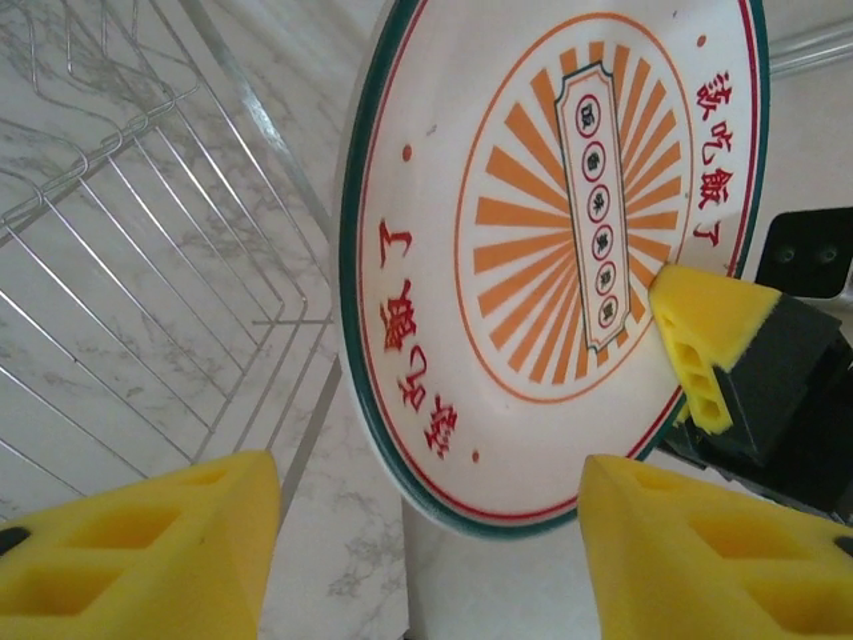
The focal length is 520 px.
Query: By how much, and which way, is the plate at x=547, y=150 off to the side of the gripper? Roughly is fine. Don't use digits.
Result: One inch to the right
